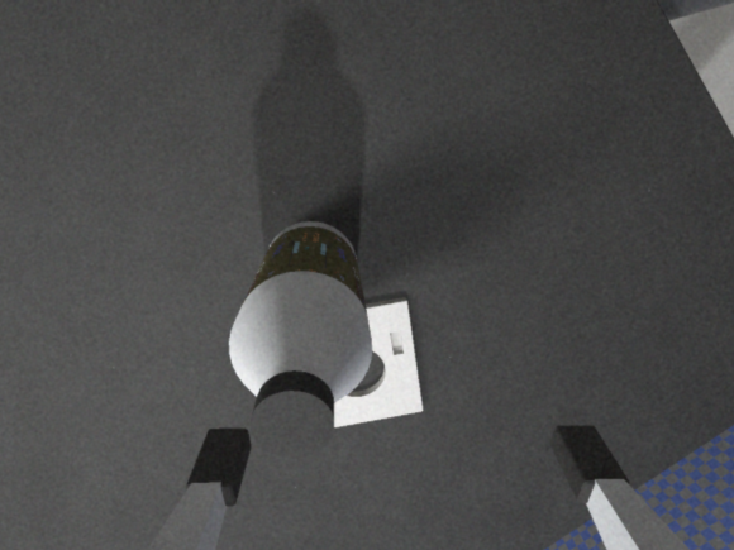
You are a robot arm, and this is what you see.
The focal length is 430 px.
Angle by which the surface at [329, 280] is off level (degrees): 90
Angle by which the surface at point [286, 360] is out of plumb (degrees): 29
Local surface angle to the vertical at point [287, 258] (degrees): 0
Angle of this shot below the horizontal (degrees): 70
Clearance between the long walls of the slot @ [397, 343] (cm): 1
